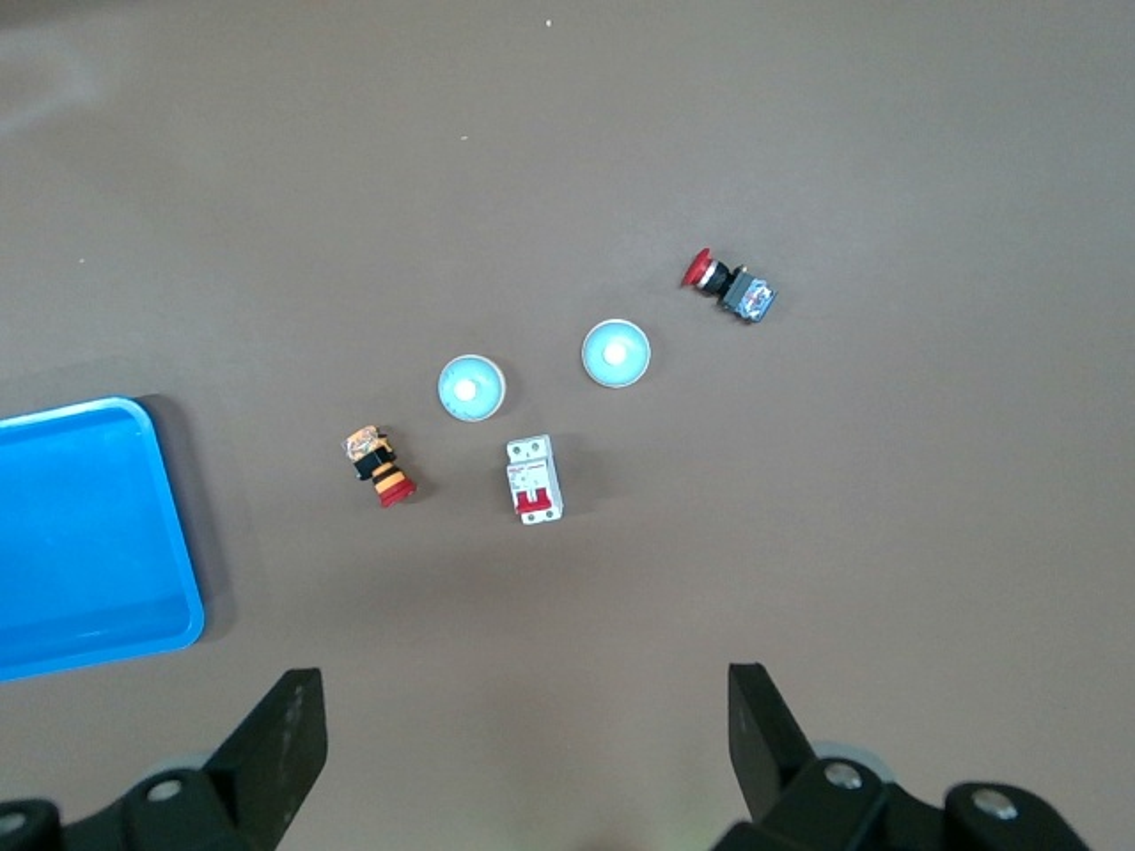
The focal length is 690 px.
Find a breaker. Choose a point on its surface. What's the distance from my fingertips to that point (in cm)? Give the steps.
Where the fingertips would meet: pixel (525, 678), depth ≈ 16.4 cm
Breaker: pixel (532, 479), depth ≈ 61.4 cm
Forward = object depth - fingertip depth = 61.4 - 16.4 = 45.0 cm
Right of the fingertips ≈ -2.3 cm
Down from the fingertips ≈ -1.4 cm
Distance = √(forward² + right² + down²) = √(45.0² + (-2.3)² + (-1.4)²) = 45.1 cm
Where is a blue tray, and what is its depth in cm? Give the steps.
Pixel: (87, 532)
Edges: (63, 407), (110, 662)
Size in pixels = √((110 - 63)² + (662 - 407)²) = 259 px
Real size ≈ 26.3 cm
Distance = focal length × real size / size in pixels = 690 × 26.3 / 259 = 70.1 cm
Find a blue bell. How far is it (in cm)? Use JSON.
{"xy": [469, 385], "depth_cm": 63.8}
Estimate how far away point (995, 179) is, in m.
0.615
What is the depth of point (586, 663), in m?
0.696
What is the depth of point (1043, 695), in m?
0.667
